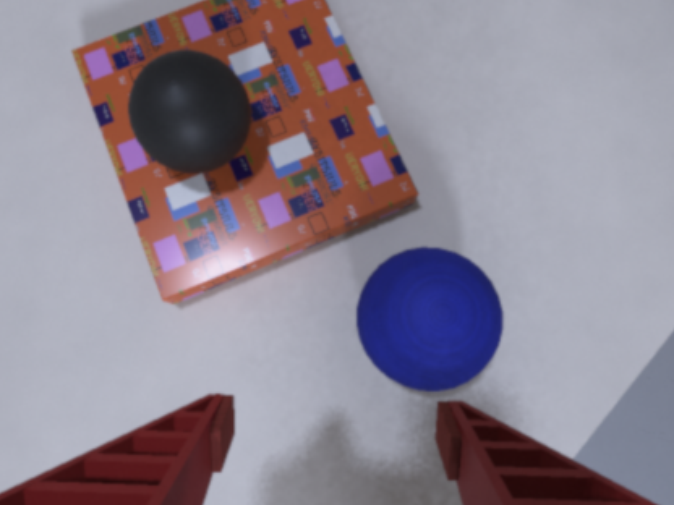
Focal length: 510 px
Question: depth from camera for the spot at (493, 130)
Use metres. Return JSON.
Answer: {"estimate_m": 0.294}

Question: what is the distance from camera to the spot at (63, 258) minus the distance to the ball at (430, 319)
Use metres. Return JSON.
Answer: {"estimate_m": 0.068}

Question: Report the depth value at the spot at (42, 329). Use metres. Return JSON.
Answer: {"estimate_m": 0.268}

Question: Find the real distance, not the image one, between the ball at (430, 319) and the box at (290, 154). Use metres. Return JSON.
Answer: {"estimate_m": 0.117}

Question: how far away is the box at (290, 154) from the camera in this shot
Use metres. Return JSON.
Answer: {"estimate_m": 0.267}

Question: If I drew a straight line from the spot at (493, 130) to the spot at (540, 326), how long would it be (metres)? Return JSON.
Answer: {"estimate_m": 0.112}

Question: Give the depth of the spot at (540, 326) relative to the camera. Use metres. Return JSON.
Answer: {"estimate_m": 0.274}

